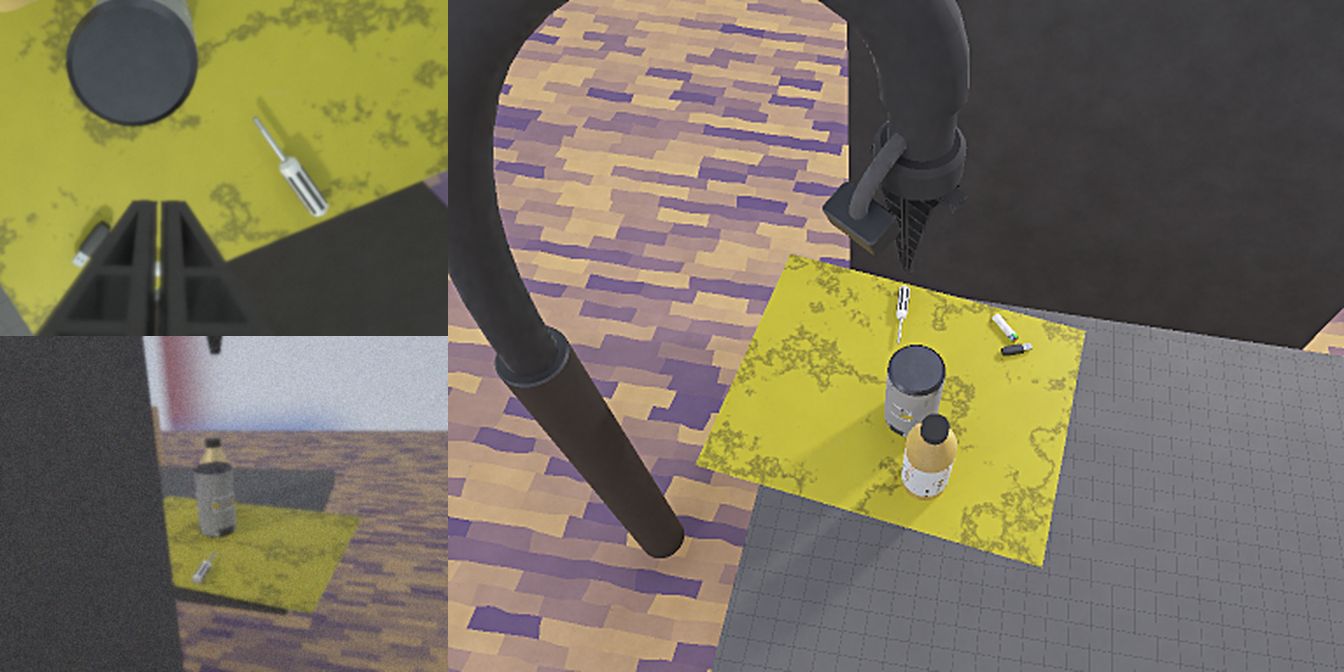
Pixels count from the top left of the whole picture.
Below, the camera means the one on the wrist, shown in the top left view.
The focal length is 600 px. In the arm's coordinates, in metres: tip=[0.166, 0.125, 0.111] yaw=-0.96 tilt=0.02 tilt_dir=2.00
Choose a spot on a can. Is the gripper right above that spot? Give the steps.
Can: at (133, 53)
Going straight down, the gripper lands at: (167, 47)
Offset right in the picture ~ -0.017 m
Offset up in the picture ~ -0.003 m
Picture right, in the arm's axes = (cos(yaw), sin(yaw)) = (cos(-0.96), sin(-0.96)) = (0.574, -0.819)
Picture up, in the arm's axes = (-sin(yaw), cos(yaw)) = (0.819, 0.574)
Move = offset right * picture right + offset up * picture up = -0.017 * (0.574, -0.819) + (-0.003) * (0.819, 0.574) = (-0.012, 0.012) m
New position = tip + move = (0.166, 0.125) + (-0.012, 0.012) = (0.154, 0.137) m
Distance to move = sqrt((-0.012)**2 + 0.012**2) = 0.017 m
Lined up (within 0.02 m)? 0.017 < 0.02, so yes
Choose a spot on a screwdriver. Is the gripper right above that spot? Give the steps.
Screwdriver: at (297, 178)
Going straight down, the gripper lands at: (167, 47)
Offset right in the picture ~ 0.094 m
Offset up in the picture ~ -0.113 m
Picture right, in the arm's axes = (cos(yaw), sin(yaw)) = (cos(-0.96), sin(-0.96)) = (0.574, -0.819)
Picture up, in the arm's axes = (-sin(yaw), cos(yaw)) = (0.819, 0.574)
Move = offset right * picture right + offset up * picture up = 0.094 * (0.574, -0.819) + (-0.113) * (0.819, 0.574) = (-0.039, -0.142) m
New position = tip + move = (0.166, 0.125) + (-0.039, -0.142) = (0.127, -0.017) m
Distance to move = sqrt((-0.039)**2 + (-0.142)**2) = 0.147 m
Lined up (within 0.02 m)? 0.147 >= 0.02, so no
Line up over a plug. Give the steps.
Plug: at (92, 243)
Going straight down, the gripper lands at: (167, 47)
Offset right in the picture ~ -0.054 m
Offset up in the picture ~ -0.172 m
Picture right, in the arm's axes = (cos(yaw), sin(yaw)) = (cos(-0.96), sin(-0.96)) = (0.574, -0.819)
Picture up, in the arm's axes = (-sin(yaw), cos(yaw)) = (0.819, 0.574)
Move = offset right * picture right + offset up * picture up = -0.054 * (0.574, -0.819) + (-0.172) * (0.819, 0.574) = (-0.172, -0.055) m
New position = tip + move = (0.166, 0.125) + (-0.172, -0.055) = (-0.006, 0.070) m
Distance to move = sqrt((-0.172)**2 + (-0.055)**2) = 0.181 m
Lined up before the move (within 0.02 m)? 0.181 >= 0.02, so no
